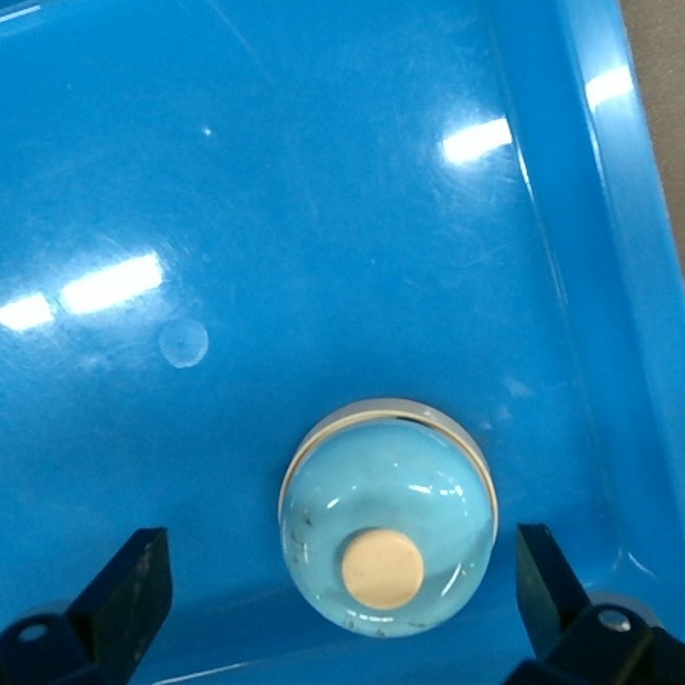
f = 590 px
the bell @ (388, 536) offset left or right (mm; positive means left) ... -13
